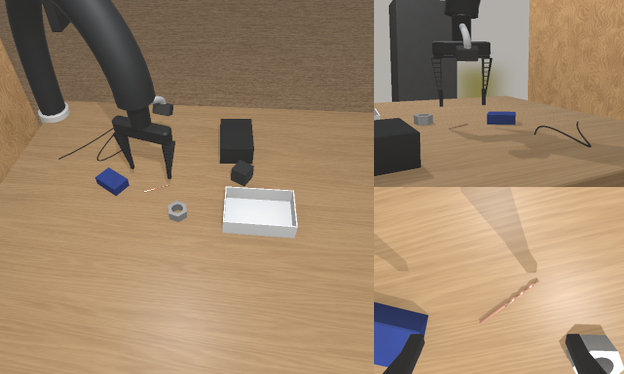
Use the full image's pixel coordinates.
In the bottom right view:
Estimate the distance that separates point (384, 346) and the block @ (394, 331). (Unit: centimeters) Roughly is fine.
2 centimeters
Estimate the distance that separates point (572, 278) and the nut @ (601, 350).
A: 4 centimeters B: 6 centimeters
B
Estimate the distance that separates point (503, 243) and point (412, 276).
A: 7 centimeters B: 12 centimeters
A
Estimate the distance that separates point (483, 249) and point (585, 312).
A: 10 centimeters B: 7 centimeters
A
